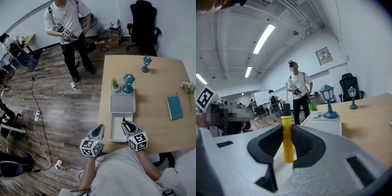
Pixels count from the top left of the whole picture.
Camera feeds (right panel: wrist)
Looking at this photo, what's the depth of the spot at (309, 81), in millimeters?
Approximately 1265 millimeters.
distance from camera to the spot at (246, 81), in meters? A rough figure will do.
About 3.64 meters from the camera.
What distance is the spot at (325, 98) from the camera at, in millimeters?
Estimated at 304 millimeters.
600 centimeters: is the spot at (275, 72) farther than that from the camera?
nope
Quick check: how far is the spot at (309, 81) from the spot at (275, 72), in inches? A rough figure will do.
Estimated: 107 inches.
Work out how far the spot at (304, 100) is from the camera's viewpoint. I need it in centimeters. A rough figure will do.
About 130 centimeters.
